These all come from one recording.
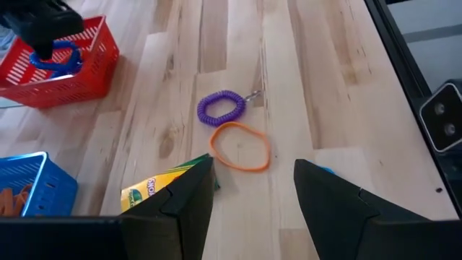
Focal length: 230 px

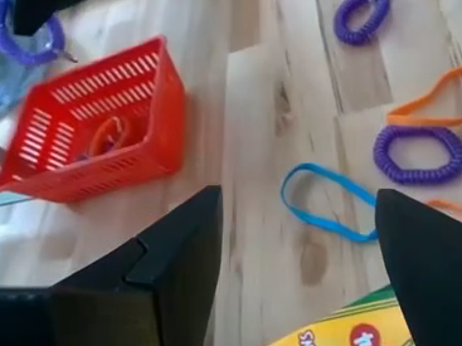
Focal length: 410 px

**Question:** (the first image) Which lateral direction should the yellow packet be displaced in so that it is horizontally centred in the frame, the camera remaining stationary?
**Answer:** Right

